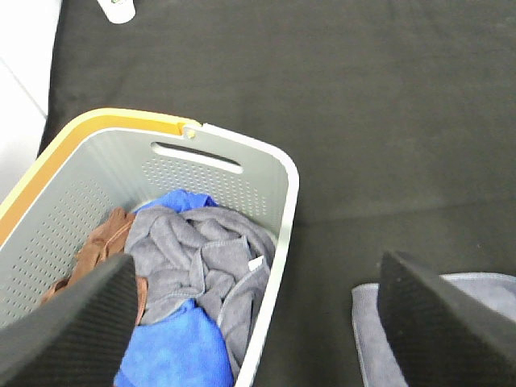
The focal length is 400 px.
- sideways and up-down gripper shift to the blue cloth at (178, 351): Left: 7.9cm; down: 25.3cm.
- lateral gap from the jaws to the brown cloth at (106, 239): Left: 18.0cm.
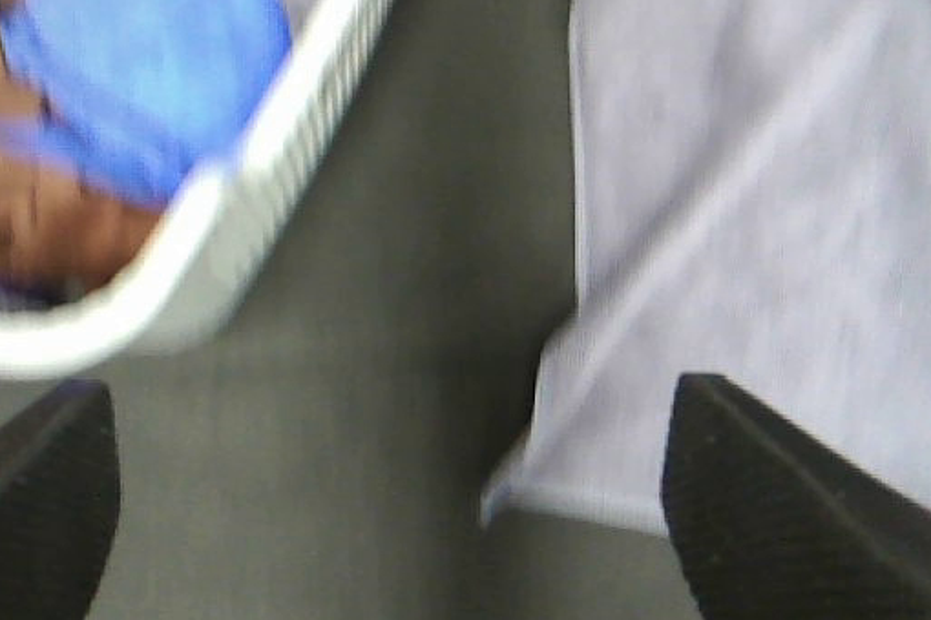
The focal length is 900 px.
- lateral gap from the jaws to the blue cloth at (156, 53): Left: 10.4cm.
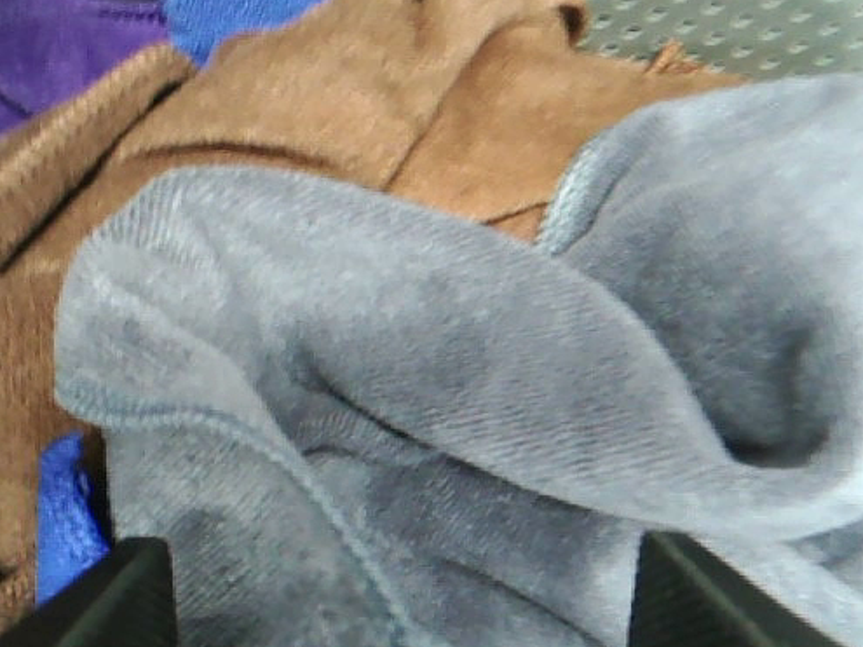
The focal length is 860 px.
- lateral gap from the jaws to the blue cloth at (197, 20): Left: 4.8cm.
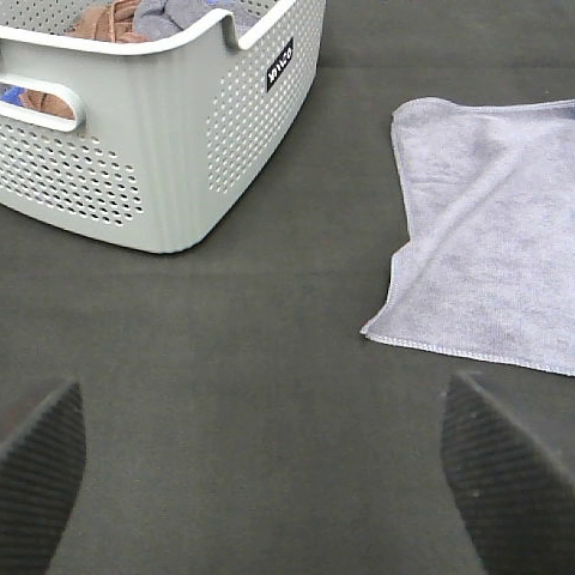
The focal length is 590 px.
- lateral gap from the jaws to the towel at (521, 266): Right: 21.6cm.
